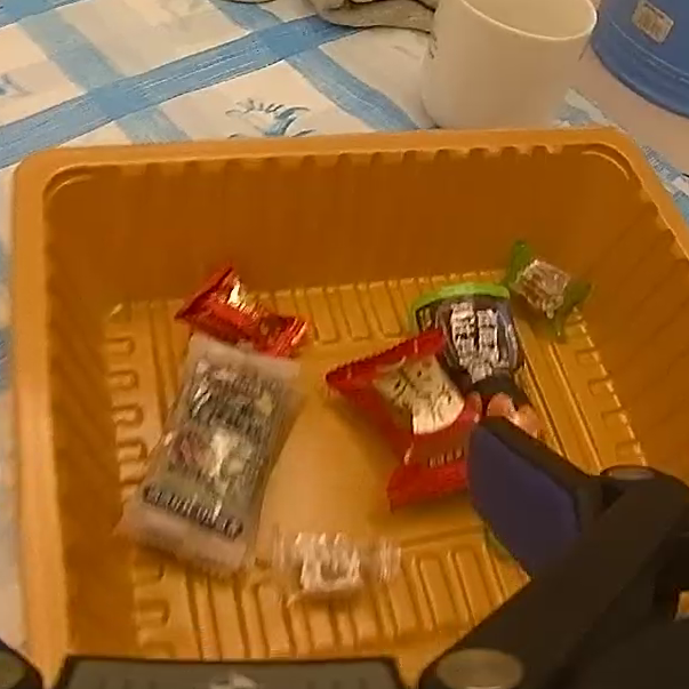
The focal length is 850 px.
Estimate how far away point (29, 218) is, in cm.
30.3
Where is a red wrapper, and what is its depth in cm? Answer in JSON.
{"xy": [224, 309], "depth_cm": 33.8}
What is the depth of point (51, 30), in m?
0.50
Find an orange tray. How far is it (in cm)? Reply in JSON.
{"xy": [338, 232], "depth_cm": 36.2}
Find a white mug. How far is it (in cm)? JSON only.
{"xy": [522, 72], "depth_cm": 40.3}
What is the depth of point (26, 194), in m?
0.31
